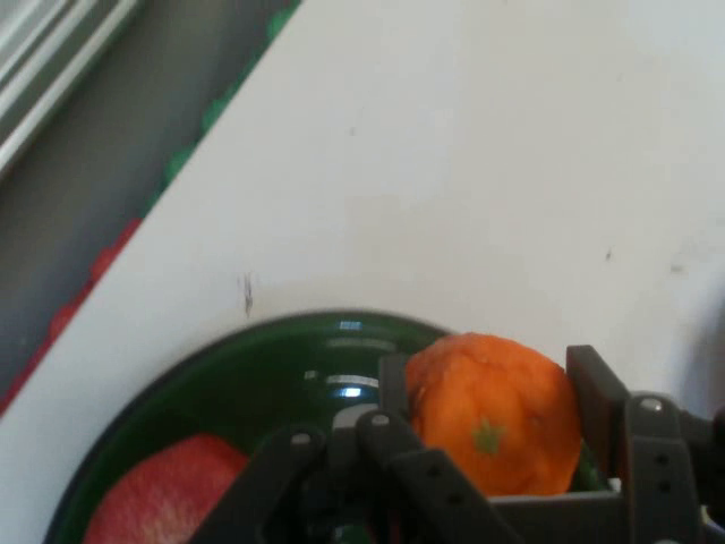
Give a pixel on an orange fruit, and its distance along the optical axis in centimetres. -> 488,413, 16.5cm
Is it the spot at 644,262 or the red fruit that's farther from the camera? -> The more distant is the spot at 644,262.
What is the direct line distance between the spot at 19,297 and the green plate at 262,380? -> Close to 33.0cm.
